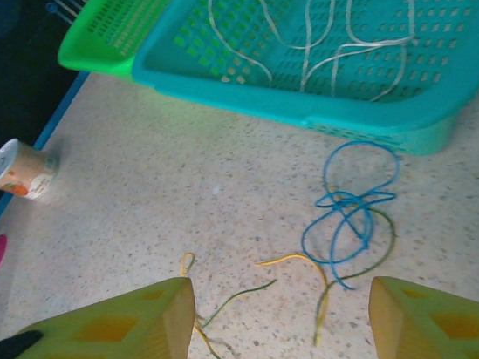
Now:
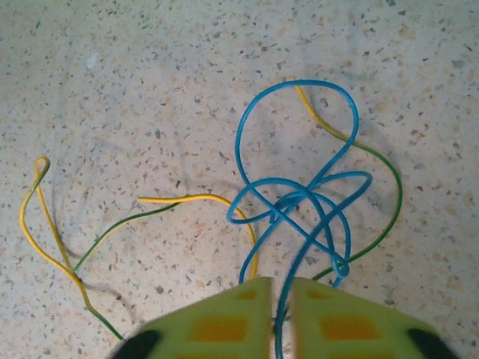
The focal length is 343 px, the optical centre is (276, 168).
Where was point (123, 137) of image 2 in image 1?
[235, 240]
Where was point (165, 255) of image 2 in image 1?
[260, 320]
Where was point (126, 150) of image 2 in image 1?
[237, 248]
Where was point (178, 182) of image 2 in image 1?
[269, 271]
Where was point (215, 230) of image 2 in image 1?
[292, 303]
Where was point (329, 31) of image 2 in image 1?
[363, 175]
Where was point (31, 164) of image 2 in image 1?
[177, 255]
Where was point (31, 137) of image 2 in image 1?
[176, 238]
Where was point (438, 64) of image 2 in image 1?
[430, 198]
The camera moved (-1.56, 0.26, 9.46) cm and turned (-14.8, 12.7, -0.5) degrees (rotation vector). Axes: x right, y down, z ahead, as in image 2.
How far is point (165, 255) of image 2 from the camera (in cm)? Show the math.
Same point in image 1: (260, 320)
Lens distortion: small
With the camera's turn undone = (260, 320) rotated by (14.8, -12.7, 0.5) degrees = (185, 226)
Disparity in y = 226 - 255 = -29 px
Pixels from centre = 226 - 168 = 58 px
Depth = (focal length * move down - pixels from centre * move ahead) / disparity = (343 * 0.26 - 58 * 9.46) / (-29) = (89.18 - 548.68) / (-29) = -459.5 / (-29) = 15.8 cm
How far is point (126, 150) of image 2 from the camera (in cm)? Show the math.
Same point in image 1: (237, 248)
Lens distortion: small
With the camera's turn undone = (237, 248) rotated by (14.8, -12.7, 0.5) degrees = (158, 159)
Disparity in x = 158 - 126 = 32 px
Pixels from centre = 158 - 276 = -118 px
Depth = (focal length * move right - pixels from centre * move ahead) / disparity = (343 * (-1.56) - (-118) * 9.46) / 32 = (-535.08 - (-1116.28)) / 32 = 581.2 / 32 = 18.2 cm
